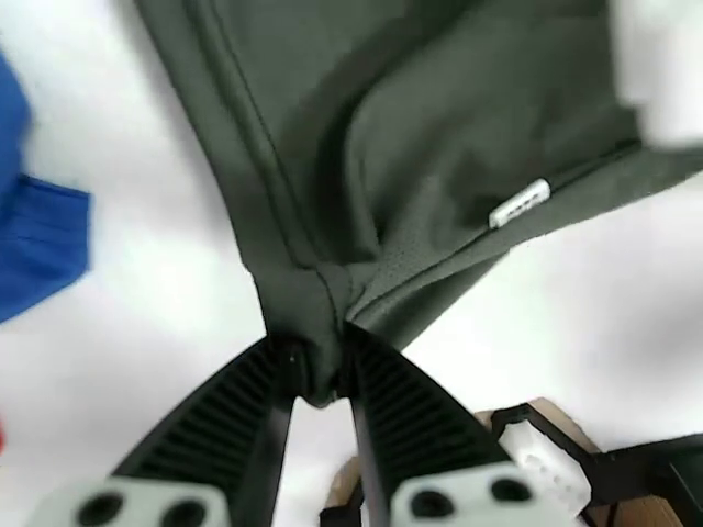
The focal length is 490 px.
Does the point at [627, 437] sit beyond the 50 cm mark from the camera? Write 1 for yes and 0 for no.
0
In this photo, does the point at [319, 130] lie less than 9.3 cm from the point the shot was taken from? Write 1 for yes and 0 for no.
0
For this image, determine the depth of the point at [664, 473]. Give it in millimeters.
Around 245 mm.
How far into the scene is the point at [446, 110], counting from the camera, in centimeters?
About 14.1 cm from the camera.
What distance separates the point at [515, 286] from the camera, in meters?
Its depth is about 0.182 m.
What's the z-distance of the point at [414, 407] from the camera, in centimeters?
It's 9.7 cm away.
